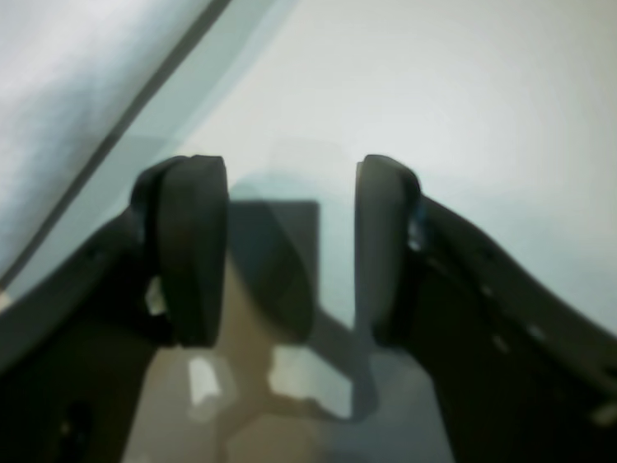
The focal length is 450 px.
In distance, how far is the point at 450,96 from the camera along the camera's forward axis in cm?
13.4

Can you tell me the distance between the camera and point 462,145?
5.29 inches

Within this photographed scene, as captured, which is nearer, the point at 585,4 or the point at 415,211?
the point at 415,211

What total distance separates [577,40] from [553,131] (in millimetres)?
27

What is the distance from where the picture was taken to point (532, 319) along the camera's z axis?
2.39 inches

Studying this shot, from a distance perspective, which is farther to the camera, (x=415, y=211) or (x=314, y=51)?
(x=314, y=51)

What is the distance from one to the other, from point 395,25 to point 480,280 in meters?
0.10

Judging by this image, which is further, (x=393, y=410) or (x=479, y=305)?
(x=393, y=410)

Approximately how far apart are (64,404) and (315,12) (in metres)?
0.12

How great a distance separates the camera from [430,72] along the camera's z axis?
0.442 feet

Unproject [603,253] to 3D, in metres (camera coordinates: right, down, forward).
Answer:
(0.086, 0.006, 0.130)

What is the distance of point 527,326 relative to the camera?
0.06 meters

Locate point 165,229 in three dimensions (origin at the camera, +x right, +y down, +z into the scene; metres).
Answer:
(-0.026, 0.000, 0.083)

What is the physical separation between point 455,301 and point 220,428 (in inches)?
4.18

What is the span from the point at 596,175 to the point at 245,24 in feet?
0.38

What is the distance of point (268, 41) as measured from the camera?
0.14m

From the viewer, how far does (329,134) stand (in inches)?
5.50

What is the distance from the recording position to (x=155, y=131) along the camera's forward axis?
14.5 cm

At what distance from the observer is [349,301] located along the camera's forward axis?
0.14 m

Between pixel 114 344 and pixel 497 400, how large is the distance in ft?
0.20

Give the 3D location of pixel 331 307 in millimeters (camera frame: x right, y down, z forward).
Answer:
(7, 24, 142)
